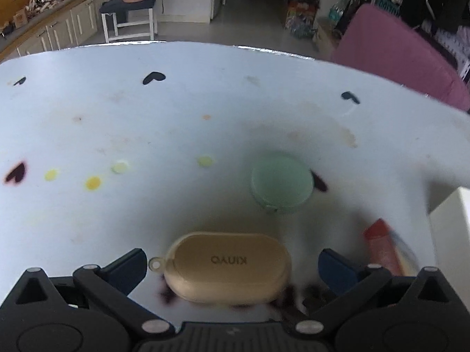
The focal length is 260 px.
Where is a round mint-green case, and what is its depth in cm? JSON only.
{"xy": [281, 186], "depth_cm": 19.7}
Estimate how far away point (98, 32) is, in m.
1.883
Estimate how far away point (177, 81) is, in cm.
28.7
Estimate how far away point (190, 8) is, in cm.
205.1
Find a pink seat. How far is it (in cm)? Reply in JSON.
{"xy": [404, 55], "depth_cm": 61.9}
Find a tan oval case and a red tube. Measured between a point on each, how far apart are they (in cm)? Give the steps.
Tan oval case: at (228, 267), depth ≈ 13.5 cm
Red tube: at (385, 250), depth ≈ 14.5 cm
Offset in the image plane ≈ 10.1 cm
Depth offset = 14.5 - 13.5 = 1.0 cm
Distance = sqrt(offset in the image plane^2 + depth offset^2) = sqrt(10.1^2 + 1.0^2) = 10.1 cm
